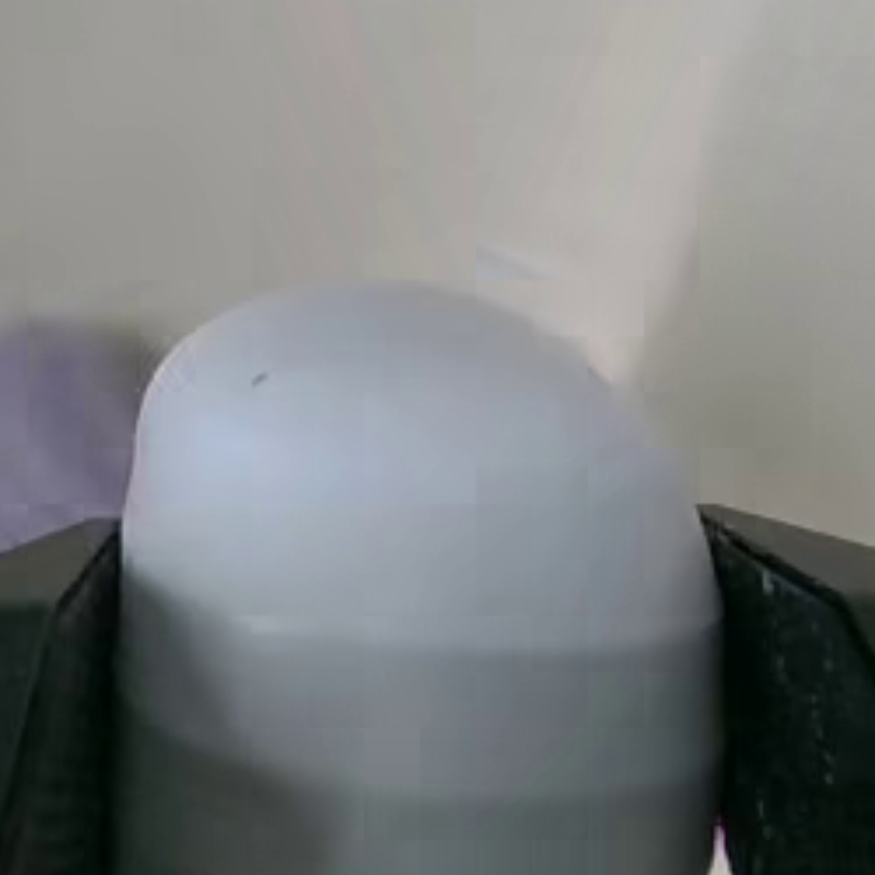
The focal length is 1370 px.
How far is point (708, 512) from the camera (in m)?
0.094
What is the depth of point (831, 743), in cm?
7.2
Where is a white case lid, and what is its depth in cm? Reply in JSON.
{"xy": [407, 733], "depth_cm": 7.7}
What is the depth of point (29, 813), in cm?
6.4
